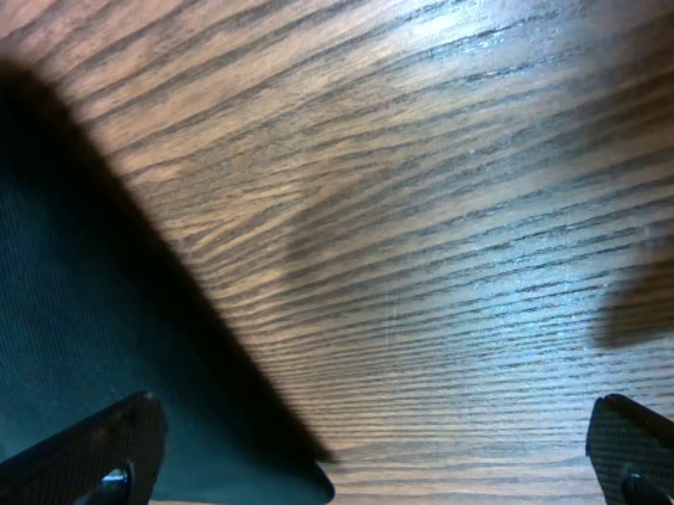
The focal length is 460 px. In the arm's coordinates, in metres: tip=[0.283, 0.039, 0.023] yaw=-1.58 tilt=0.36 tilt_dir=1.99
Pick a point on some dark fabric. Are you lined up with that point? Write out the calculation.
Dark fabric: pixel (73, 324)
Where the gripper would land: (417, 318)
Offset right in the image: about -0.102 m
Offset up in the image: about -0.014 m
Image right, in the arm's axes = (cos(yaw), sin(yaw)) = (cos(-1.58), sin(-1.58)) = (-0.009, -1.000)
Image up, in the arm's axes = (-sin(yaw), cos(yaw)) = (1.000, -0.009)
Move = offset right * image right + offset up * image up = -0.102 * (-0.009, -1.000) + (-0.014) * (1.000, -0.009) = (-0.013, 0.102) m
Goal = tip + move = (0.283, 0.039) + (-0.013, 0.102) = (0.270, 0.141) m
Distance to move = sqrt((-0.013)^2 + 0.102^2) = 0.103 m
Lined up (within 0.02 m)? 0.103 >= 0.02, so no
